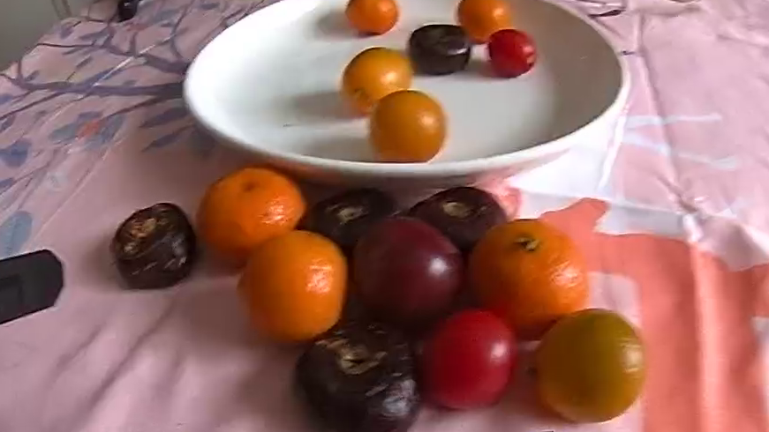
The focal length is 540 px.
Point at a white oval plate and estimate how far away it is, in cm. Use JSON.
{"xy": [262, 85], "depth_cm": 32.5}
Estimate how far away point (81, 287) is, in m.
0.239
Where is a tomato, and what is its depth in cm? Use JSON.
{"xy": [468, 354], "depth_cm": 16.2}
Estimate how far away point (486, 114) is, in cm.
27.8
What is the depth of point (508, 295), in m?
0.170
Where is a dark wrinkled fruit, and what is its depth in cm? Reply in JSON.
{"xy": [355, 379], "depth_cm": 16.7}
